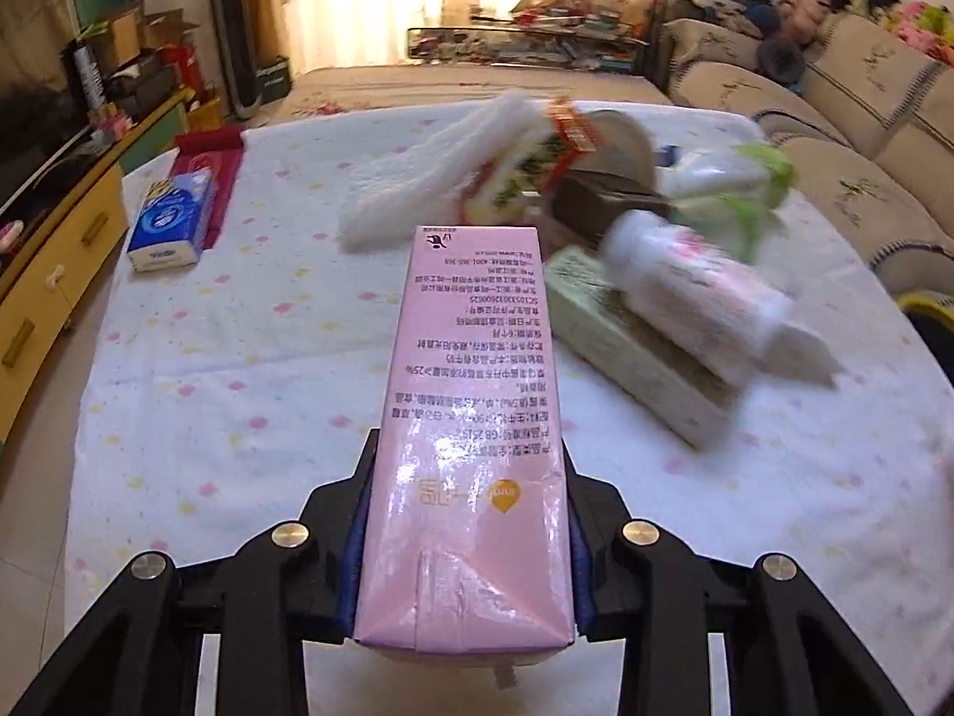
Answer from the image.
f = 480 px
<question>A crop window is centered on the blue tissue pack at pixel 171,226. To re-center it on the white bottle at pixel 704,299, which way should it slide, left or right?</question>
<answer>Right</answer>
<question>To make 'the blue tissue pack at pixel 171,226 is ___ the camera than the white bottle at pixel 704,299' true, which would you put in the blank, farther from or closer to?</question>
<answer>Farther from</answer>
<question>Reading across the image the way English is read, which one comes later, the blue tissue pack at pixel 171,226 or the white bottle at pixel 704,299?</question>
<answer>The white bottle</answer>
